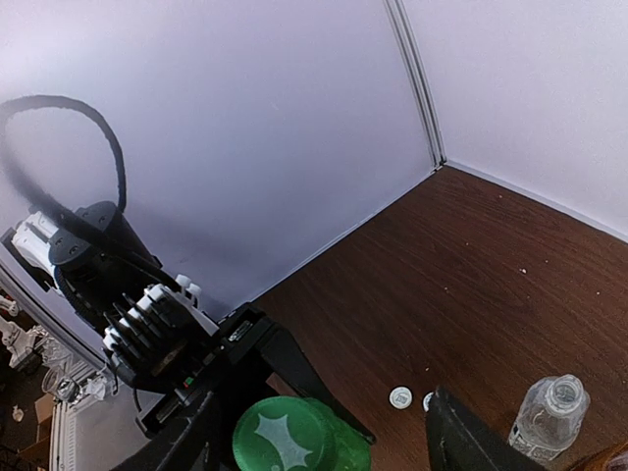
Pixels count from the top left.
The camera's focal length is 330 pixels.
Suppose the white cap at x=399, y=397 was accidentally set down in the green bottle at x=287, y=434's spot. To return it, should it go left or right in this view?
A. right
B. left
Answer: A
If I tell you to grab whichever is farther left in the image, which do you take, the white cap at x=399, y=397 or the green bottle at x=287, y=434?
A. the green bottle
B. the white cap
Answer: A
